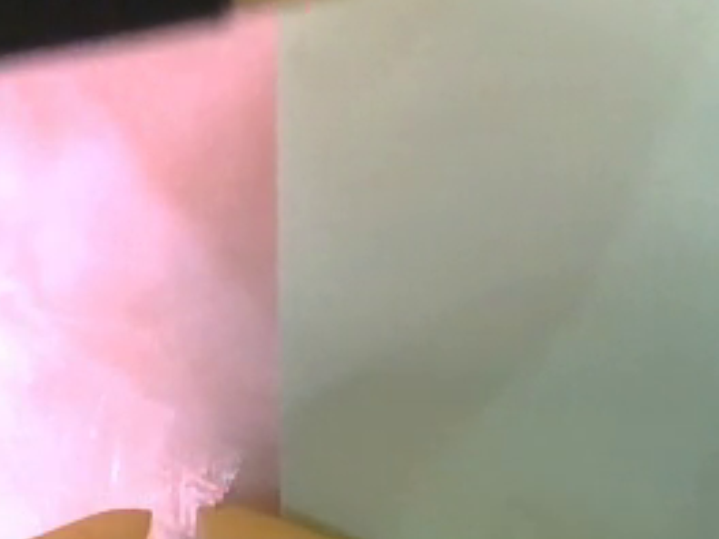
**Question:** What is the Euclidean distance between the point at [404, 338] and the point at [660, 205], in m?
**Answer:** 0.022 metres

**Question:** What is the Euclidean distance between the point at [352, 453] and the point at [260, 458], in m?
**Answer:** 0.009 metres

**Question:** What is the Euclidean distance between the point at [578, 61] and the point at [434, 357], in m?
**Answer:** 0.025 metres

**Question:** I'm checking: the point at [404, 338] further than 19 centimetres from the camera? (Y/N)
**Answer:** N

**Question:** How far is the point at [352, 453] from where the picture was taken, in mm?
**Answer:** 91 millimetres

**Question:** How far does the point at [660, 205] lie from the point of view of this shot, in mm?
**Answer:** 78 millimetres

